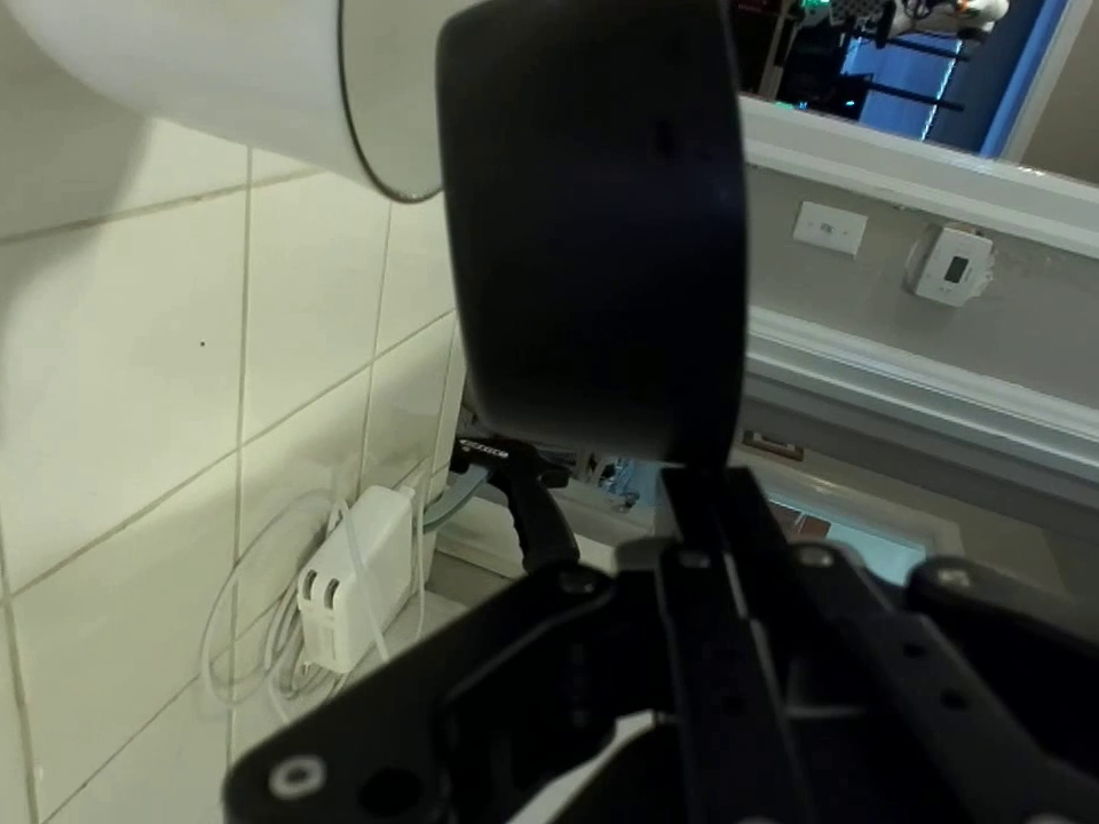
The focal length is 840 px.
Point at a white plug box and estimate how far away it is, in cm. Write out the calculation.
Location: (827, 227)
Edge pixels: (798, 219), (862, 236)
Size in the image = sqrt((862 - 798)^2 + (236 - 219)^2) = 66 px
Actual size ≈ 11.2 cm
Depth = focal length * actual size / size in the image = 840 * 11.2 / 66 = 142.5 cm
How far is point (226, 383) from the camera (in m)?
0.346
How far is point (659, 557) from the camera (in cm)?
13.0
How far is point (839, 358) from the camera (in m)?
1.486
